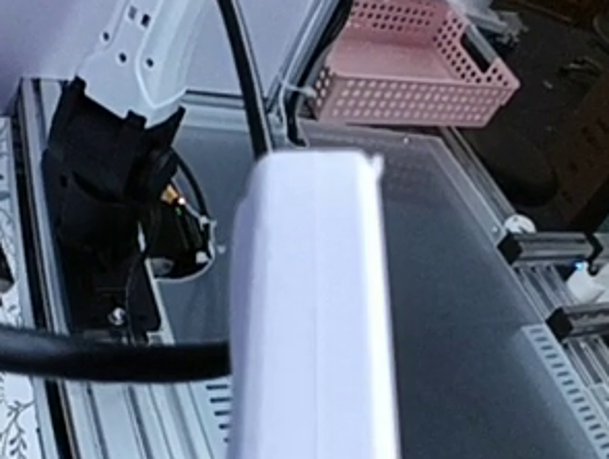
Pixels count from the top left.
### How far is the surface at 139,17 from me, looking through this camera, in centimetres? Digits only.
39.7

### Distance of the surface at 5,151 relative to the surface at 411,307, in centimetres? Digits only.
40.0

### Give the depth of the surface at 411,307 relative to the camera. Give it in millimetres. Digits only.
658

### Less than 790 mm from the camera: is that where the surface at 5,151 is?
Yep

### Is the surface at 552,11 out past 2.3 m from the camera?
Yep

